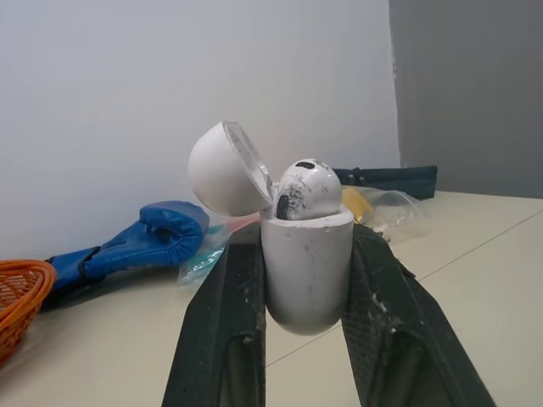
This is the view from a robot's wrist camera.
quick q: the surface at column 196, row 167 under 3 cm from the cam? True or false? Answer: False
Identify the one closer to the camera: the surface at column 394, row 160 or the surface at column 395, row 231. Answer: surface at column 395, row 231
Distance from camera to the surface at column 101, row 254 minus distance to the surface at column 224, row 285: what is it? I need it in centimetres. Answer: 40.6
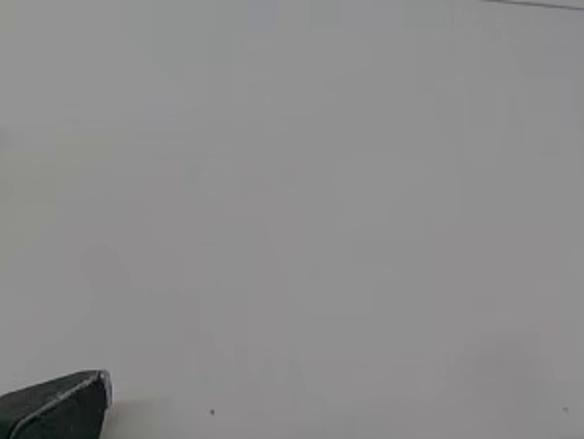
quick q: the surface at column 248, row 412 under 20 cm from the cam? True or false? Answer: True
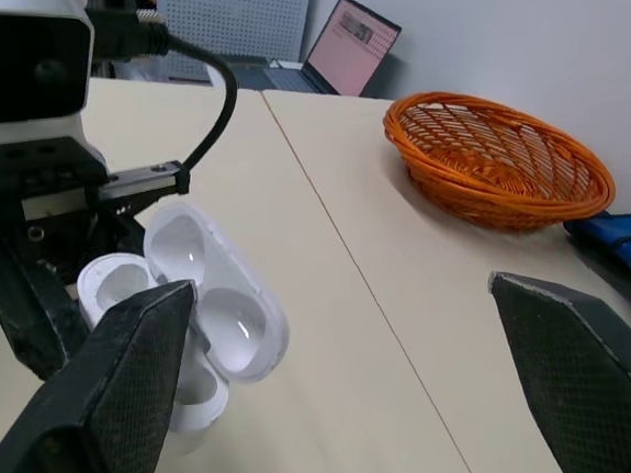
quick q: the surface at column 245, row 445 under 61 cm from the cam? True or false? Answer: True
